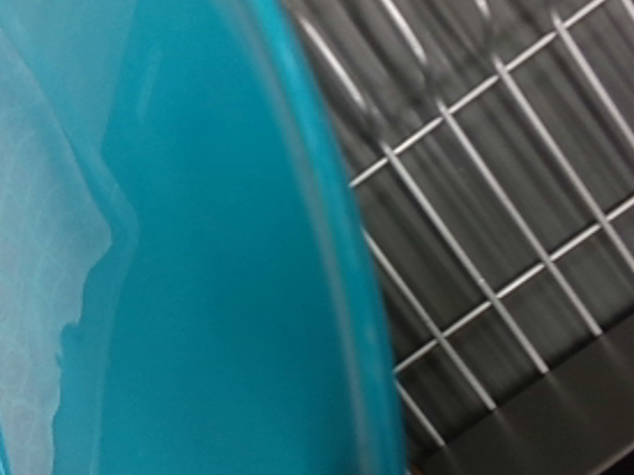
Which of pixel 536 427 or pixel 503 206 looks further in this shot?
pixel 503 206

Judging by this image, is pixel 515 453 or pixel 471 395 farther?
pixel 471 395

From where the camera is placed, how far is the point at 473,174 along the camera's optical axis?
335 mm

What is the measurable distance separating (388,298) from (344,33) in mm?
128

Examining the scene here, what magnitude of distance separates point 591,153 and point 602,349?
0.300 ft

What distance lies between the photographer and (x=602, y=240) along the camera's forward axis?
33.5 cm

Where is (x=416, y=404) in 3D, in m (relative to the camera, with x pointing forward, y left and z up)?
(0.344, -0.049, -0.082)

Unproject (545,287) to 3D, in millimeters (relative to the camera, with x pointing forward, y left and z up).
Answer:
(338, -110, -24)

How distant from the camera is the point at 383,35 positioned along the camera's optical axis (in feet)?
1.082

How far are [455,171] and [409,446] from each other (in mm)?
136

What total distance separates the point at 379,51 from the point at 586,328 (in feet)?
0.544

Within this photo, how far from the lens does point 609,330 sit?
1.081 feet

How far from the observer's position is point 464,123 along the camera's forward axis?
1.088ft

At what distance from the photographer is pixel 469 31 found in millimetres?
328

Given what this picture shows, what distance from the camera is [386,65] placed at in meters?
0.332

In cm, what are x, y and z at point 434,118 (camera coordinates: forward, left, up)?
(33.3, -5.6, 5.6)

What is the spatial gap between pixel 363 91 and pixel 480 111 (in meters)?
0.056

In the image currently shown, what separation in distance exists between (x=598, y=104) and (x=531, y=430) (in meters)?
0.153

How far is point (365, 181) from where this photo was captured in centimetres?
33.6

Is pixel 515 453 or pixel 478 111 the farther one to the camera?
pixel 478 111

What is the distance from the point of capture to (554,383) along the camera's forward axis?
317 millimetres
